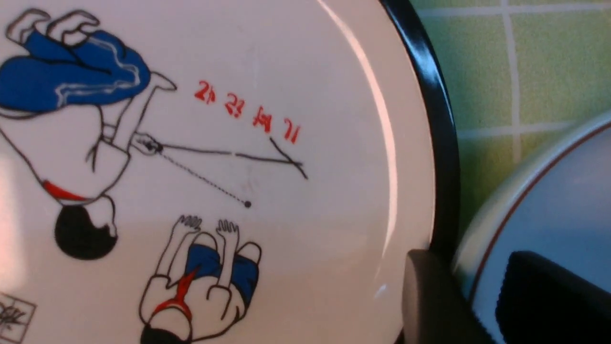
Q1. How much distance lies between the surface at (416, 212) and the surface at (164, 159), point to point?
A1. Approx. 7.6cm

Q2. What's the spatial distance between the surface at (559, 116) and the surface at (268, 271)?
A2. Approx. 11.0cm

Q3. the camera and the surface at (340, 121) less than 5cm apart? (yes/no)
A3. No

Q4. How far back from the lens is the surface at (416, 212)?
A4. Approx. 12.4cm

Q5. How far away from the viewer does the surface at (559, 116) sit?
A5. Approx. 14.7cm

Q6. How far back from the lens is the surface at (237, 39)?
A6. Approx. 12.9cm

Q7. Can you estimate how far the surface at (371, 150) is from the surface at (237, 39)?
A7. Approx. 5.2cm

